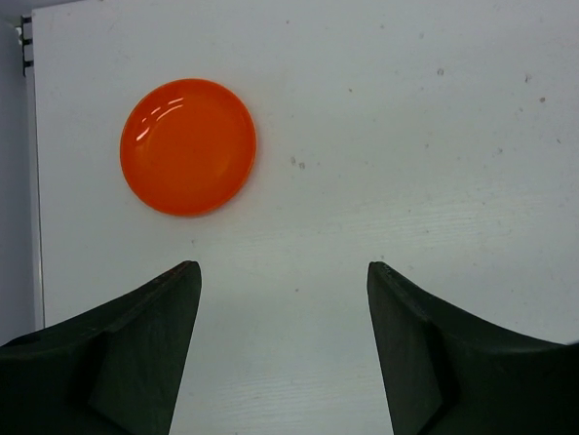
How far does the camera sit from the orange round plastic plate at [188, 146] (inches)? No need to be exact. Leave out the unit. 16
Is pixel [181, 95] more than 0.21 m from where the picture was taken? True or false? true
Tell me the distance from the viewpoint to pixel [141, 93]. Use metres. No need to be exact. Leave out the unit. 0.44
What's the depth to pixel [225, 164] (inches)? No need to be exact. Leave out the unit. 16
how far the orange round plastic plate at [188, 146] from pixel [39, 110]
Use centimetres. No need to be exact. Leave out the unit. 20
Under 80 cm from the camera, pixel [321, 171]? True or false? true
